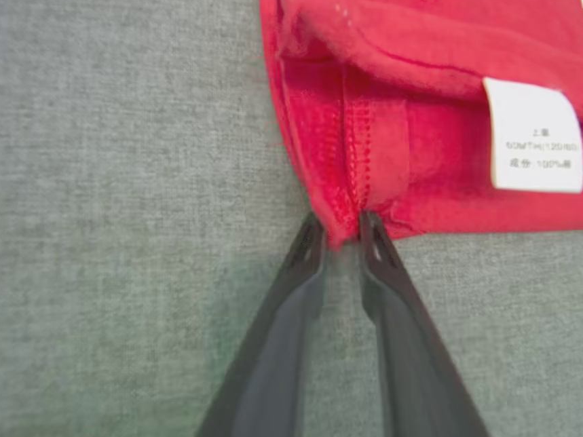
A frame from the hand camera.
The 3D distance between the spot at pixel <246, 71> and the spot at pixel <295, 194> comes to 0.039 m.
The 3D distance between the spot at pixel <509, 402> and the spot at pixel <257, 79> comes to 0.129 m.
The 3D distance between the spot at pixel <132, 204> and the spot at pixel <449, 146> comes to 0.091 m.
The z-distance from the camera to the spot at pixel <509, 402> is 0.099 m.
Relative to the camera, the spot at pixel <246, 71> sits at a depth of 0.097 m.
